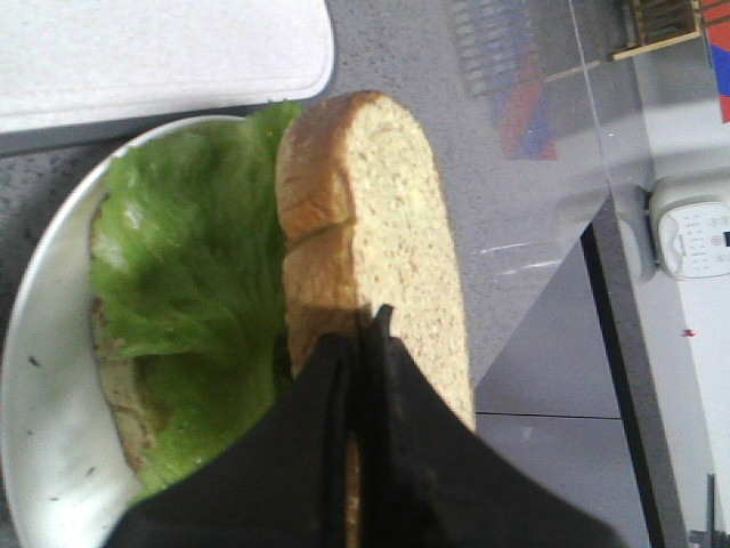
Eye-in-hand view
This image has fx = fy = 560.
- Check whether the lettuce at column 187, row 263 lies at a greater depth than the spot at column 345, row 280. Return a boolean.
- True
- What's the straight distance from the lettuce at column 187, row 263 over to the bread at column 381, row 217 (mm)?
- 59 mm
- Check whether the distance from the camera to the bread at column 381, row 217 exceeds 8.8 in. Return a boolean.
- False
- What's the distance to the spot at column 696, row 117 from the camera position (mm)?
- 1292 mm
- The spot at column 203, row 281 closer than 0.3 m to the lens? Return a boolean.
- True
